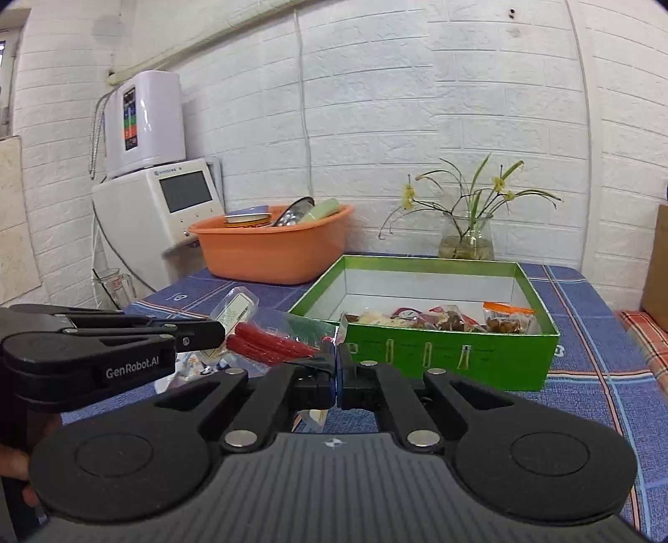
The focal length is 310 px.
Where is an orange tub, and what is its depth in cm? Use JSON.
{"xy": [282, 255], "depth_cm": 53.6}
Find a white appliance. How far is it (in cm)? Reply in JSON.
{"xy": [147, 210], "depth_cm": 68.6}
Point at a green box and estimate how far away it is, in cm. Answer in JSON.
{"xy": [358, 283], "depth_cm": 50.3}
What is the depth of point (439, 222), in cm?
65.6
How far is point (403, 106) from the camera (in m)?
0.596
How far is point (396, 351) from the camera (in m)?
0.286
